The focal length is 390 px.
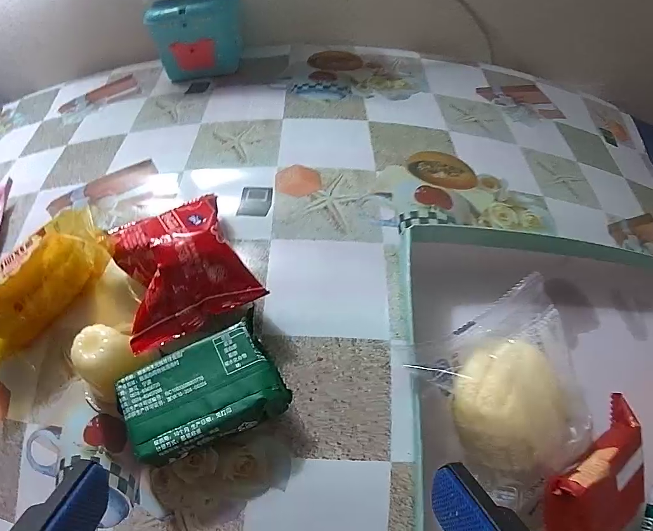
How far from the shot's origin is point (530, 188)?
268 mm

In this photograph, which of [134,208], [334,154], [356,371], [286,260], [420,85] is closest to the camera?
[356,371]

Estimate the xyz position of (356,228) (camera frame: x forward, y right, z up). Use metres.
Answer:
(0.233, 0.018, 0.022)

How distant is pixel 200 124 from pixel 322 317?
0.644 feet

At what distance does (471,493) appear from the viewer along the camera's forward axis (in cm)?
8.3

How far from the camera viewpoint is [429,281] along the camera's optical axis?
208 mm

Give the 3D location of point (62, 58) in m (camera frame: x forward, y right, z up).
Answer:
(0.340, -0.290, 0.271)

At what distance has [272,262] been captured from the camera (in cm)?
21.8

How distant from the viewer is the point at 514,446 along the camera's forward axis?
0.126 meters

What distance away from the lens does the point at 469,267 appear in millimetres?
212

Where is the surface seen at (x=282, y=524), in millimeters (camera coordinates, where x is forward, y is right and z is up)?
(142, -16, -112)

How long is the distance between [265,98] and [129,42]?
0.199 m

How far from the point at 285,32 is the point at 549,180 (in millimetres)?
292

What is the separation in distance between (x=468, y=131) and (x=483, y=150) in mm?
24

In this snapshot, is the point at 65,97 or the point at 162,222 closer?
the point at 162,222

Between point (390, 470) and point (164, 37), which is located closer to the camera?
point (390, 470)

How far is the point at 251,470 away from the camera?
0.509 feet

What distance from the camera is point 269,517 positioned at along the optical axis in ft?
0.472

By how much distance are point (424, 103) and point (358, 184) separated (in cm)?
13.1

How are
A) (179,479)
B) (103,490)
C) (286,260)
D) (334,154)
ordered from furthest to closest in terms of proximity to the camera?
1. (334,154)
2. (286,260)
3. (179,479)
4. (103,490)

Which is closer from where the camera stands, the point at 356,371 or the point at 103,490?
the point at 103,490

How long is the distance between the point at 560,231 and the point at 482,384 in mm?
166

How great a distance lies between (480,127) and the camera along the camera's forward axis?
1.005 feet
